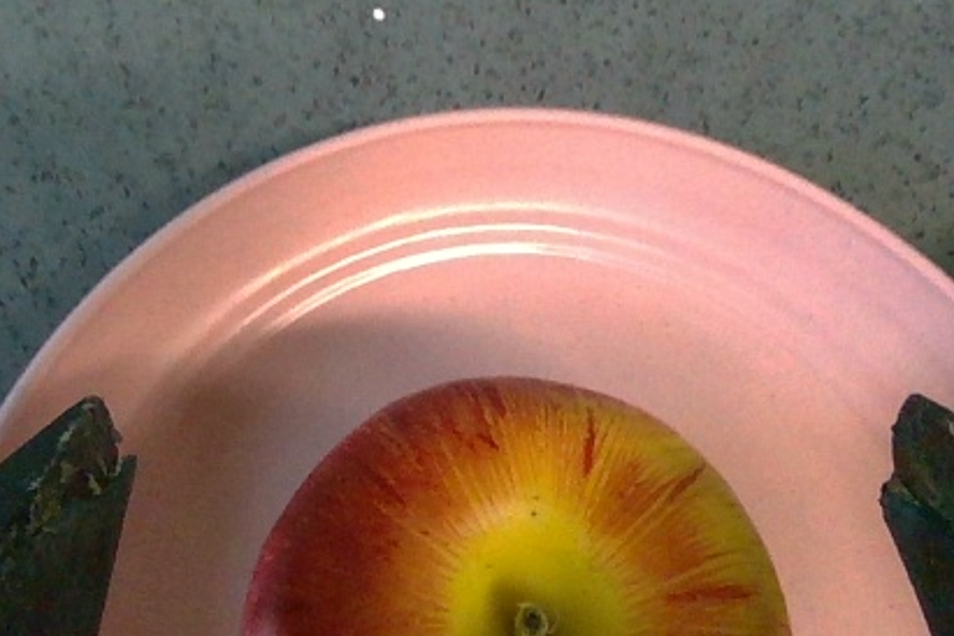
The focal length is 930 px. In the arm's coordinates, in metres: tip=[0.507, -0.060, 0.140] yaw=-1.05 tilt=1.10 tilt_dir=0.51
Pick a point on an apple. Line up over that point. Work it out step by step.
Apple: pixel (511, 572)
Spot straight below the gripper: (470, 460)
Gap right in the image ≈ 0.004 m
Gap up in the image ≈ -0.013 m
Image right, in the arm's axes = (cos(yaw), sin(yaw)) = (cos(-1.05), sin(-1.05)) = (0.498, -0.867)
Image up, in the arm's axes = (-sin(yaw), cos(yaw)) = (0.867, 0.498)
Move = gap right * image right + gap up * image up = 0.004 * (0.498, -0.867) + (-0.013) * (0.867, 0.498) = (-0.009, -0.010) m
Target = tip + move = (0.507, -0.060) + (-0.009, -0.010) = (0.498, -0.070) m
Length of the move = sqrt((-0.009)^2 + (-0.010)^2) = 0.013 m
Lined up already (within 0.02 m)? 0.013 < 0.02, so yes
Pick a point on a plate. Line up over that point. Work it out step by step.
Plate: pixel (641, 261)
Spot straight below the gripper: (470, 460)
Gap right in the image ≈ 0.043 m
Gap up in the image ≈ 0.062 m
Image right, in the arm's axes = (cos(yaw), sin(yaw)) = (cos(-1.05), sin(-1.05)) = (0.498, -0.867)
Image up, in the arm's axes = (-sin(yaw), cos(yaw)) = (0.867, 0.498)
Move = gap right * image right + gap up * image up = 0.043 * (0.498, -0.867) + 0.062 * (0.867, 0.498) = (0.075, -0.006) m
Target = tip + move = (0.507, -0.060) + (0.075, -0.006) = (0.582, -0.066) m
Length of the move = sqrt(0.075^2 + (-0.006)^2) = 0.075 m
Lined up already (within 0.02 m)? 0.075 >= 0.02, so no
